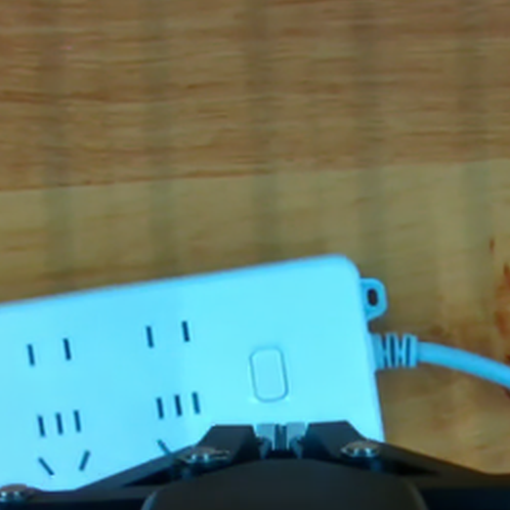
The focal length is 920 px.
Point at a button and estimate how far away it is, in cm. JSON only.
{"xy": [269, 361], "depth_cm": 32.4}
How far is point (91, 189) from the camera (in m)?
0.352
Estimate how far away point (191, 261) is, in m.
0.352
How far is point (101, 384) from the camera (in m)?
0.324
